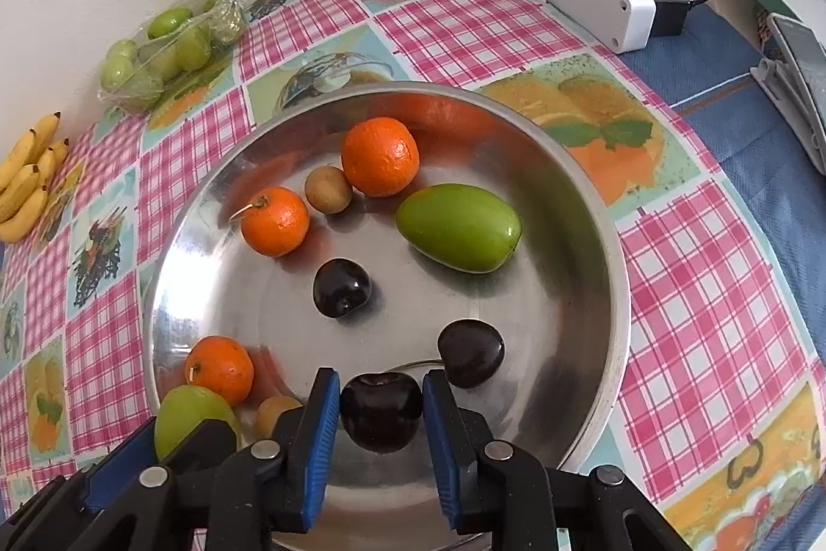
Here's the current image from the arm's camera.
Q: I'm trying to figure out which is smaller in real life, the green mango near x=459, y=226 or the small brown fruit near x=326, y=187. Which is it?
A: small brown fruit
Q: Is the green mango located up or down from the dark cherry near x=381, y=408, as seen in the picture?
A: up
Q: Which is it in the photo: is the small brown fruit near x=326, y=187 up or down from the metal bowl near x=557, y=303?
A: up
Q: With respect to the camera, is the small brown fruit near x=326, y=187 moved farther or closer when it's brought to the dark cherry?
A: closer
Q: To bring the small brown fruit near x=326, y=187 to the green mango, should the robot move it toward the left or the right side of the image?
A: right
